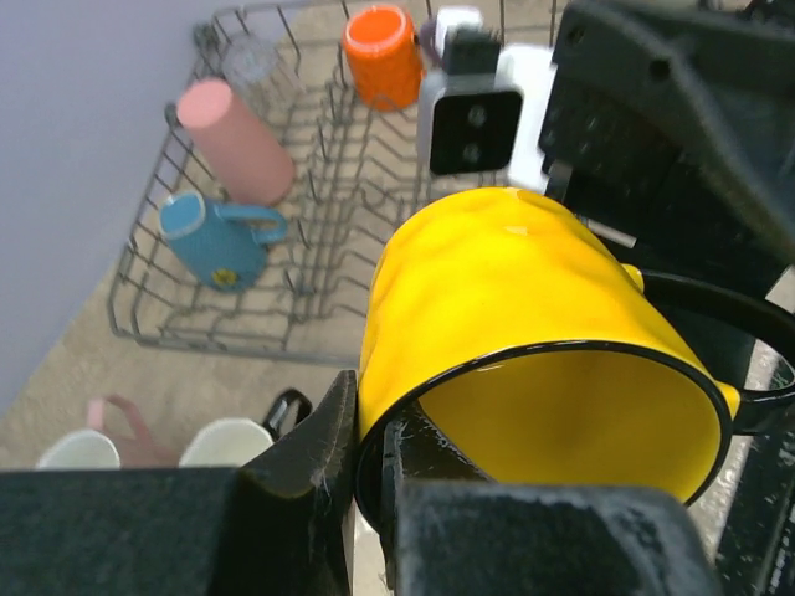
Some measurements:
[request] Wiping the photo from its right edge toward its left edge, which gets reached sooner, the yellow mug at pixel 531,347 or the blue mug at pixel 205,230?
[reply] the yellow mug
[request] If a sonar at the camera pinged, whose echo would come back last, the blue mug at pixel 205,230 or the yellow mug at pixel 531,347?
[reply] the blue mug
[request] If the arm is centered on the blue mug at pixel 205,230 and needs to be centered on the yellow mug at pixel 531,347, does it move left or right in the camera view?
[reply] right
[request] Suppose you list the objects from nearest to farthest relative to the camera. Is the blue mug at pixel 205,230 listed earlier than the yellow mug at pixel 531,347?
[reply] no
